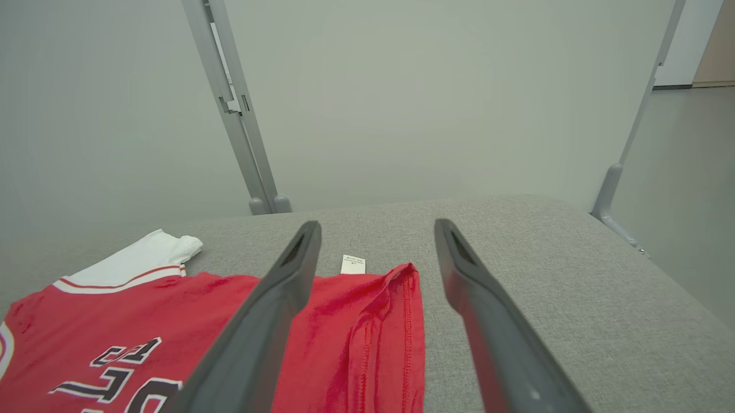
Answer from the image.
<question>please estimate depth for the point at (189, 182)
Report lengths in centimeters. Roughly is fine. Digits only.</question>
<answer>73</answer>
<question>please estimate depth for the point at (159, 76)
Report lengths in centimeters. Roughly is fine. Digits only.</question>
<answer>60</answer>
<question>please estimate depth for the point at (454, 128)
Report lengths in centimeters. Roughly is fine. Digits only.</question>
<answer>69</answer>
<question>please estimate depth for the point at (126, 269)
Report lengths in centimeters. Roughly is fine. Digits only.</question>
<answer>34</answer>
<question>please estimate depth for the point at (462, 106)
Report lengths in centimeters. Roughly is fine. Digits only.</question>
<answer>67</answer>
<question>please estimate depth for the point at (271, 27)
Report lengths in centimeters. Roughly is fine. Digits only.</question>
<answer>57</answer>
